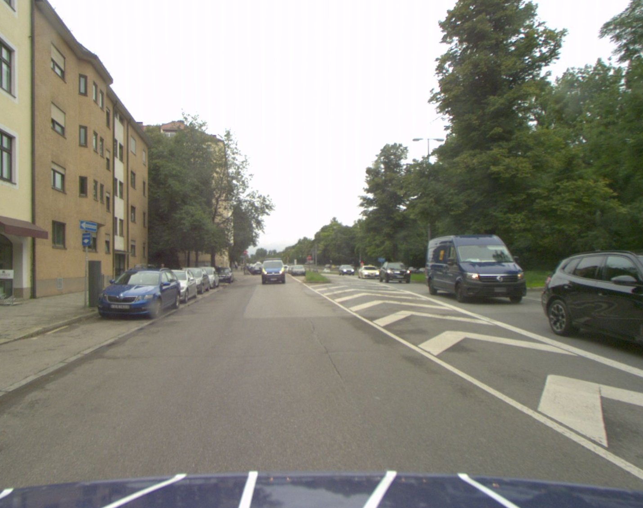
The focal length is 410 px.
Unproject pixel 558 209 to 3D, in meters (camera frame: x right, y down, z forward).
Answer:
(13.15, -2.44, 26.01)

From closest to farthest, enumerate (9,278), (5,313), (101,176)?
1. (5,313)
2. (9,278)
3. (101,176)

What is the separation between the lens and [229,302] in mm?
17953

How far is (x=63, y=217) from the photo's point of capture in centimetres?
1814

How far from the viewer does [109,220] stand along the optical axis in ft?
81.6

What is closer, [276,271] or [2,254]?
[2,254]

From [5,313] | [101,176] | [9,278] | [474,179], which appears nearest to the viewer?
[5,313]

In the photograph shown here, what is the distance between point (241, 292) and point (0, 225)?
44.9 feet

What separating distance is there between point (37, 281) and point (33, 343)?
958 cm

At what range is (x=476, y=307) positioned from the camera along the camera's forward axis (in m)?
14.8

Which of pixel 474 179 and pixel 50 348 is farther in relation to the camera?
pixel 474 179

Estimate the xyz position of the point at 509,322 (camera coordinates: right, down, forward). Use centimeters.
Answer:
(476, 181, 1159)

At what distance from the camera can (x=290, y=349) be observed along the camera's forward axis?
26.2ft

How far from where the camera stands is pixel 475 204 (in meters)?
28.5

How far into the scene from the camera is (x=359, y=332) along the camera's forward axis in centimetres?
994

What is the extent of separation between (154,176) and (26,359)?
41.1 m

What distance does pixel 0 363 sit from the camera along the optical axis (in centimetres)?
622

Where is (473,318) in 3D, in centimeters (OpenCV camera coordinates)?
(421, 186, 1257)

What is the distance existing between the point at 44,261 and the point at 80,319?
7.62 meters

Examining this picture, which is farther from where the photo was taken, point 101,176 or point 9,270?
point 101,176

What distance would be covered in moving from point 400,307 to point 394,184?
37.5 meters

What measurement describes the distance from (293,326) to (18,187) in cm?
1242

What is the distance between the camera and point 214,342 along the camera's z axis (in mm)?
8604
